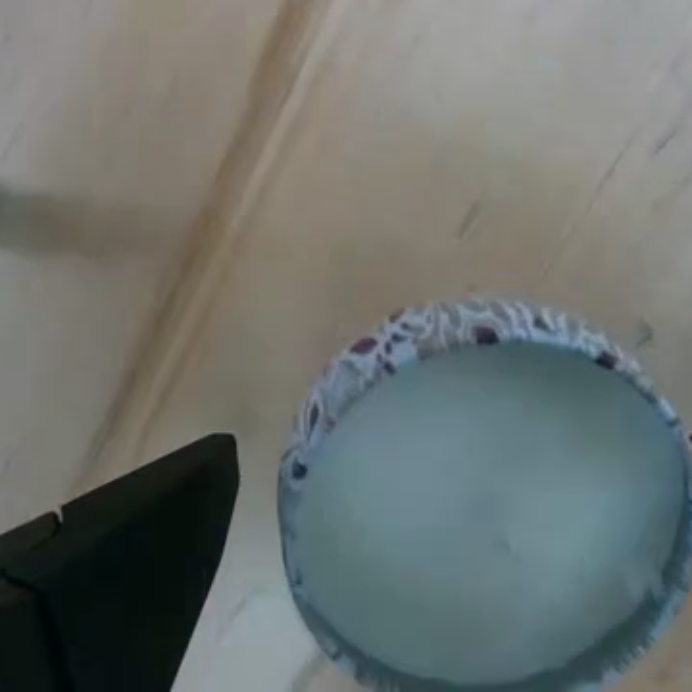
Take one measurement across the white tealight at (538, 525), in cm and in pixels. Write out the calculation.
Actual size ≈ 5.3 cm
Endpoints: (310, 468), (668, 558)
Apparent size = √((668 − 310)² + (558 − 468)²) = 369 px
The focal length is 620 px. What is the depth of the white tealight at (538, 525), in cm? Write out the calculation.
Depth = focal length × actual size / apparent size = 620 × 5.3 / 369 = 8.9 cm
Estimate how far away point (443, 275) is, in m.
0.114
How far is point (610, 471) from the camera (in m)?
0.087
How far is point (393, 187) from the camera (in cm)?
11.1
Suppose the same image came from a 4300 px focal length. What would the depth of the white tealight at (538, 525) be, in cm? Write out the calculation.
Depth = focal length × actual size / apparent size = 4300 × 5.3 / 369 = 61.8 cm
